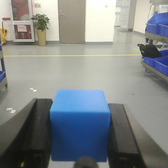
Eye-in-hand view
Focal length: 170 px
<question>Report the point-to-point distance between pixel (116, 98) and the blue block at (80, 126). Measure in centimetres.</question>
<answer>219</answer>
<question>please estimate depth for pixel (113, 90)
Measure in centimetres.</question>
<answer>247</answer>
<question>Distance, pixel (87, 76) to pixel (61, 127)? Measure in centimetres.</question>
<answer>285</answer>
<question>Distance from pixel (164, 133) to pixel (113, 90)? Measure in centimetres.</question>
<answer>94</answer>
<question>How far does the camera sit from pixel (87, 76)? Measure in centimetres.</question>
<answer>294</answer>
